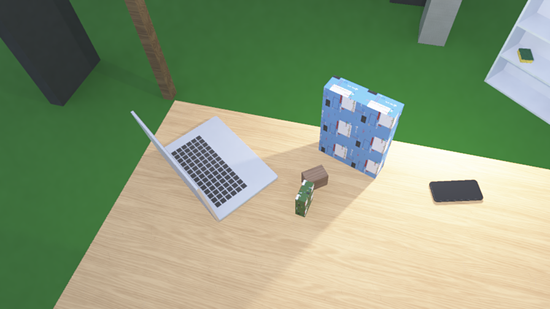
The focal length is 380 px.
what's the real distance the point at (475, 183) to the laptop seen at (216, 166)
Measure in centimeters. ~78.1 cm
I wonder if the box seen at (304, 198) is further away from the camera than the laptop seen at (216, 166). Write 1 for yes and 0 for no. 0
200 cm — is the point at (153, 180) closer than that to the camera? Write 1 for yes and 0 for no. 1
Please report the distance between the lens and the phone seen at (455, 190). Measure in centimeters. It's 111.4 cm away.
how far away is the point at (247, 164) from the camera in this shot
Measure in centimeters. It's roughly 119.5 cm from the lens.
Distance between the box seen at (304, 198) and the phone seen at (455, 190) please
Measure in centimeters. It's about 45.9 cm.
